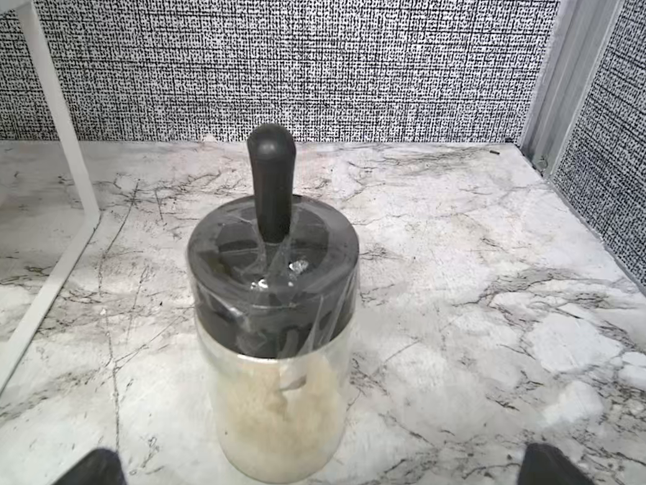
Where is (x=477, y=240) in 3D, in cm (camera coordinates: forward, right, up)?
(33.8, 12.4, 0.2)

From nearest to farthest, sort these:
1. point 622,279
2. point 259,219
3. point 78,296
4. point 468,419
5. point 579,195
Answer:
point 259,219, point 468,419, point 78,296, point 622,279, point 579,195

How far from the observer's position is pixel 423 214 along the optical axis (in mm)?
363

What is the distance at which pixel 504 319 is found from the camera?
0.902 ft

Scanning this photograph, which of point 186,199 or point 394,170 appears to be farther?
point 394,170

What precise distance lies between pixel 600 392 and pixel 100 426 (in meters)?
0.27

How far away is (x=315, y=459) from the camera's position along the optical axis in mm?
190

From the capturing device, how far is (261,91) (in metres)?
0.47

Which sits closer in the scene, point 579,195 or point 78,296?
point 78,296

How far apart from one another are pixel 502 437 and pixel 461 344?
56 mm

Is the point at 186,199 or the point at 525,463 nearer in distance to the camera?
the point at 525,463

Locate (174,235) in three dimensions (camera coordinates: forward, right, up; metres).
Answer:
(0.331, -0.118, 0.006)

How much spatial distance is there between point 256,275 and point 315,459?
10.0 centimetres

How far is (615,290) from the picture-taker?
0.30 m

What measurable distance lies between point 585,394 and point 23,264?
1.236 feet

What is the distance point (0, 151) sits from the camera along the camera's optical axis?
422 millimetres

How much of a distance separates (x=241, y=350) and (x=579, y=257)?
0.962 ft

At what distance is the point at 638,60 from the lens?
1.271 ft

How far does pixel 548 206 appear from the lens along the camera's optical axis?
37.7 centimetres

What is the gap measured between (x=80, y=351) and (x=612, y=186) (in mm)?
477

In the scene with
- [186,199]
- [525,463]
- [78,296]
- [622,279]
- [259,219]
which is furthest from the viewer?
[186,199]

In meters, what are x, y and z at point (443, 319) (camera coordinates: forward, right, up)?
(0.273, 0.079, -0.047)

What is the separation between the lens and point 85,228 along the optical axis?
0.33 m
